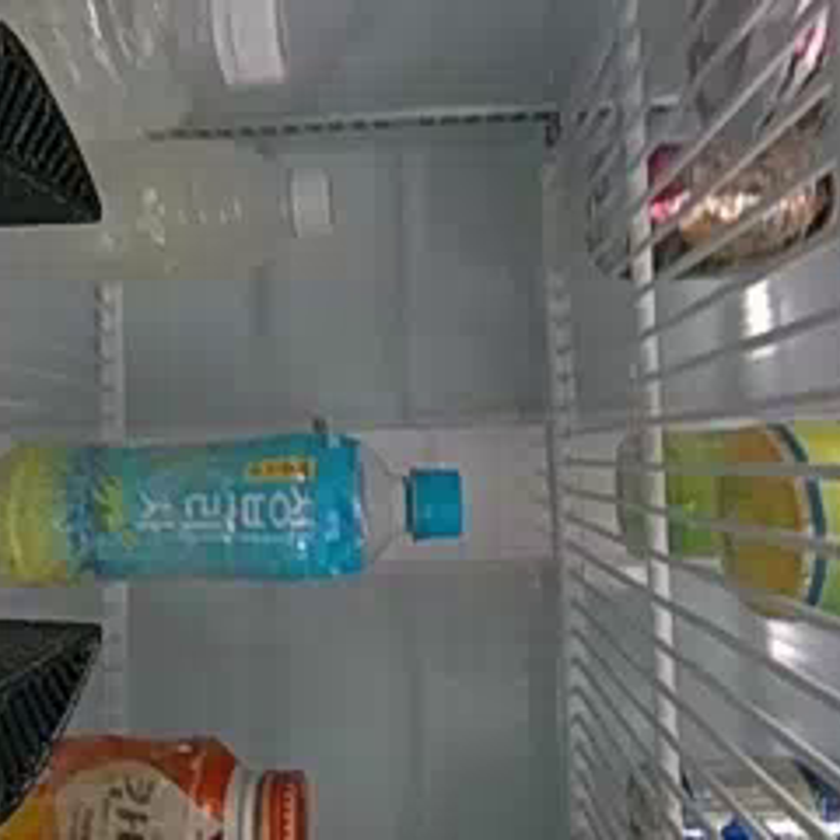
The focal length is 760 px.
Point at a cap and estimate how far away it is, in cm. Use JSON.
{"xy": [435, 484], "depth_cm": 32.6}
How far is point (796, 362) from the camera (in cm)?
48.6
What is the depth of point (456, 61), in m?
0.407
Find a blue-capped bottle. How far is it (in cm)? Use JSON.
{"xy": [271, 509], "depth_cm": 30.9}
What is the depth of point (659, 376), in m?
0.282
